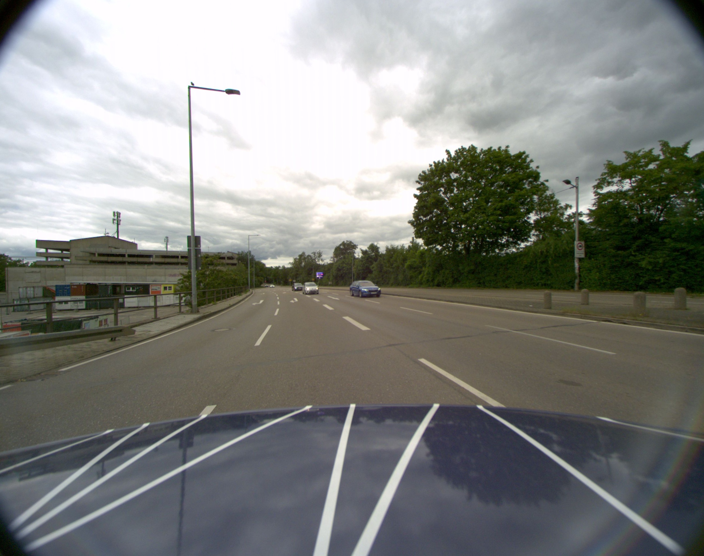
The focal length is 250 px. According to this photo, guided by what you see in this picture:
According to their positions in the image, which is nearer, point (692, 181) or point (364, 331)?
point (364, 331)

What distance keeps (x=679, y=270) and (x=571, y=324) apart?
44.3ft

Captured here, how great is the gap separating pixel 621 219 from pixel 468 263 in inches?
515

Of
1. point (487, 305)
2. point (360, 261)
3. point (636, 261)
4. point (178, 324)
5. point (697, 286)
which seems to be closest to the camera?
point (178, 324)

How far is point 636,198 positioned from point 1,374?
91.2 ft

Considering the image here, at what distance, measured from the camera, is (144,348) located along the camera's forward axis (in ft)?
22.2

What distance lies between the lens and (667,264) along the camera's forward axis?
14295mm

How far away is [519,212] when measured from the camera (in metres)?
21.6

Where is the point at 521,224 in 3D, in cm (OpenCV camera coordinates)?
(1484, -490, 2178)

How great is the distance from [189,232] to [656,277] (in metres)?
26.2

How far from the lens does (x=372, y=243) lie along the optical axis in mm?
56355

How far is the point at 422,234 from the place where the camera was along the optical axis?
28725mm

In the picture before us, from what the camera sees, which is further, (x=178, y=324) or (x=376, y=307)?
(x=376, y=307)

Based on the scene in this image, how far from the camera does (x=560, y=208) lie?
21.8 m

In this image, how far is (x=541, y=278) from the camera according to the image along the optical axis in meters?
20.8

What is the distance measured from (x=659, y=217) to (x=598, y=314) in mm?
12486

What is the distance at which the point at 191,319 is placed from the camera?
1115cm

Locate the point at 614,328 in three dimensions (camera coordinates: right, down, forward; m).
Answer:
(7.57, 1.37, 7.17)

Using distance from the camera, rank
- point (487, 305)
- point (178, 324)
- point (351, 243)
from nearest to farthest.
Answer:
point (178, 324) → point (487, 305) → point (351, 243)

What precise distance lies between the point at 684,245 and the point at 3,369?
27.4 meters

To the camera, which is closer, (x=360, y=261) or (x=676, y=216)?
(x=676, y=216)

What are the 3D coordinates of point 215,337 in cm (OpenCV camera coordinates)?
(-441, 183, 792)

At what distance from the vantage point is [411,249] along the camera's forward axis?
4297 cm
